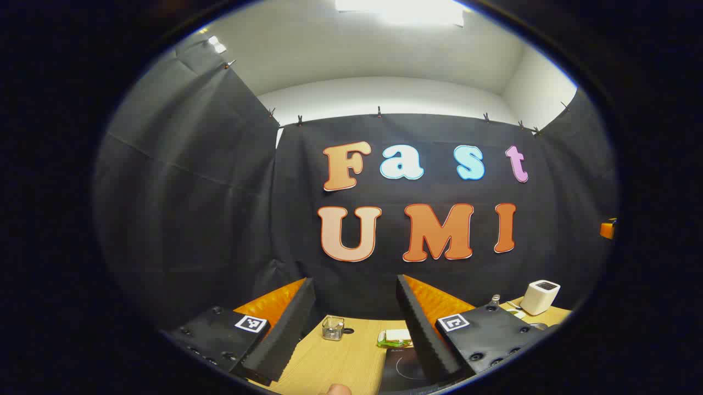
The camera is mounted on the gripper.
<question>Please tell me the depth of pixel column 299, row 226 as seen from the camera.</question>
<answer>Approx. 34.9 in.</answer>
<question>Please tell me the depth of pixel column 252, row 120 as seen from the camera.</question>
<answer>Approx. 28.3 in.</answer>
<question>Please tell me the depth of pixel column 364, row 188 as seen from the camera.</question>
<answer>Approx. 34.0 in.</answer>
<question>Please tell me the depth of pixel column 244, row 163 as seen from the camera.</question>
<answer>Approx. 27.1 in.</answer>
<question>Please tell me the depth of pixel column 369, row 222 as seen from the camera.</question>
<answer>Approx. 31.8 in.</answer>
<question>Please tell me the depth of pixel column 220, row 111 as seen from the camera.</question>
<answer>Approx. 19.0 in.</answer>
